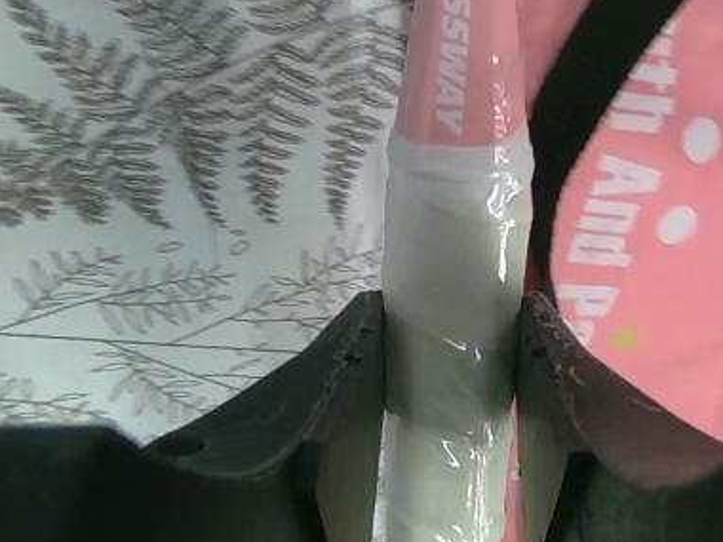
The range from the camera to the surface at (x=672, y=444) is 7.3 centimeters.
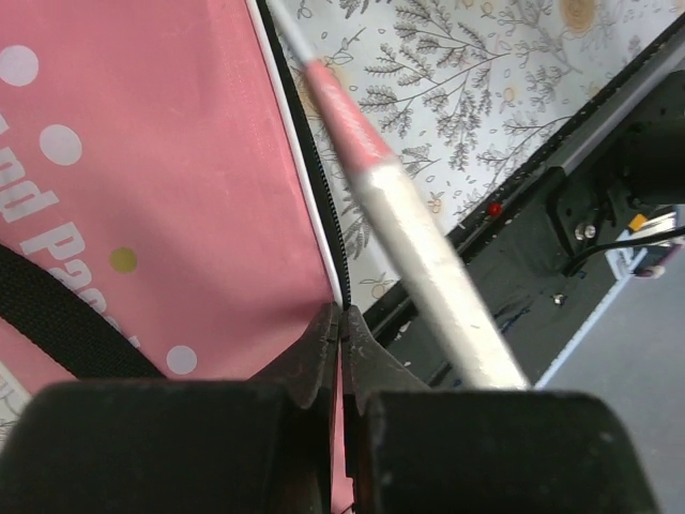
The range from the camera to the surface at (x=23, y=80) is 13.0 centimeters.
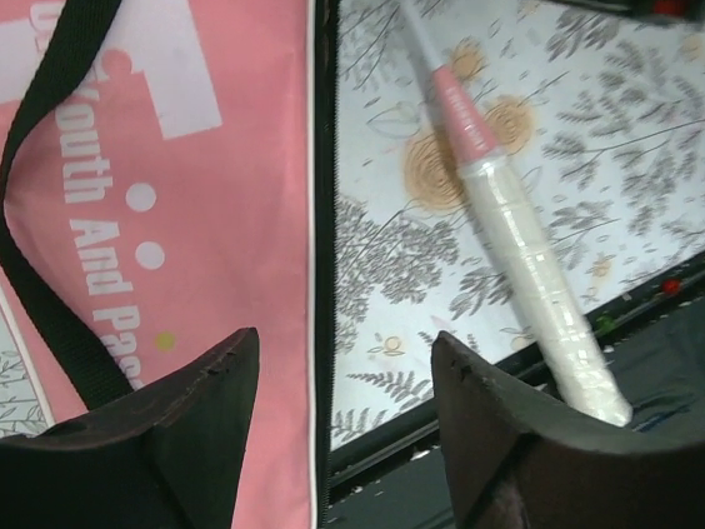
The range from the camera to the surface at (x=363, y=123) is 23.4 centimeters.
